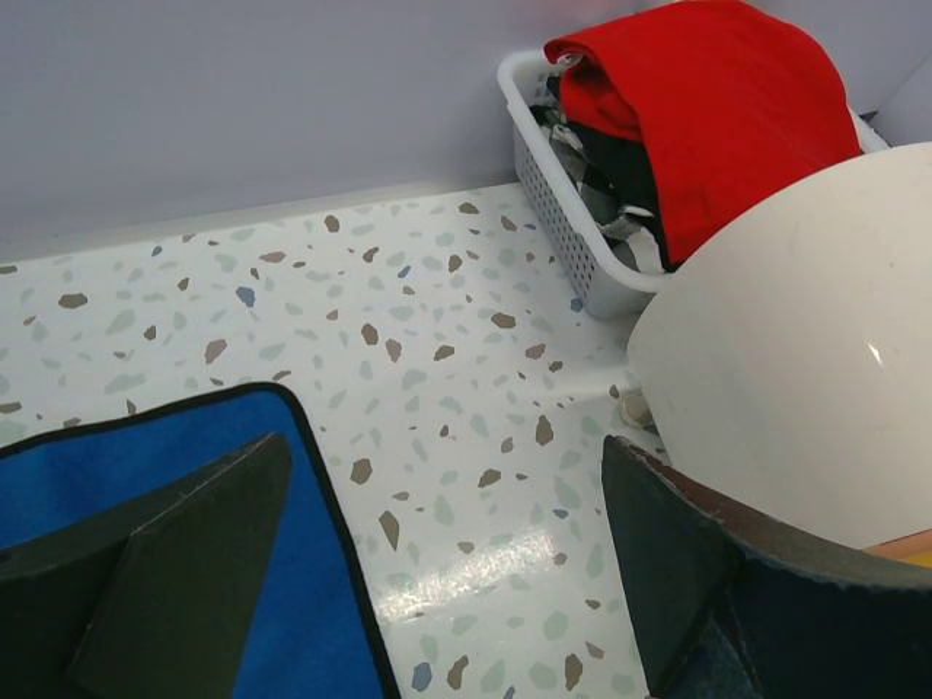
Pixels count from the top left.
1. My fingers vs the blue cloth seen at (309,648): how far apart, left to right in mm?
90 mm left
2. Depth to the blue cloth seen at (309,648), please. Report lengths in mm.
approx. 332 mm
